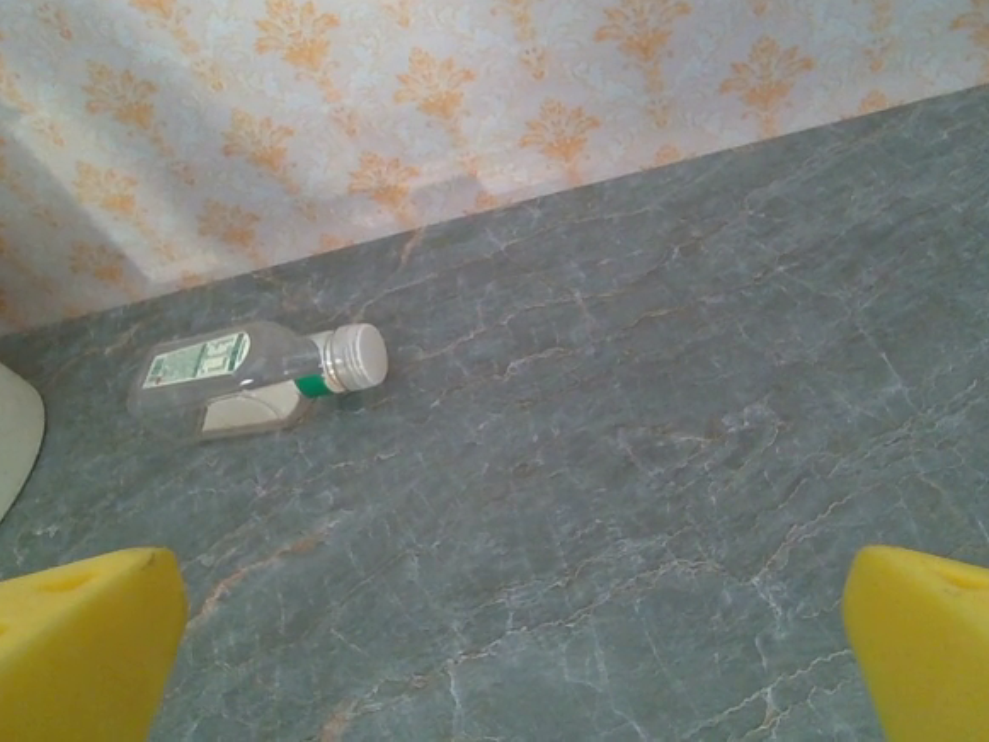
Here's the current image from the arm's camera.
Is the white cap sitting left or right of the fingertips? For the white cap, it's left.
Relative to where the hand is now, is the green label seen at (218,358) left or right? My answer: left.
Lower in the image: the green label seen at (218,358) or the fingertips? In the image, the fingertips appear lower than the green label seen at (218,358).
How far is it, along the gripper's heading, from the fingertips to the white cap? 0.283 meters in the pointing direction.
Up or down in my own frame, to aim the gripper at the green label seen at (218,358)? It's down.
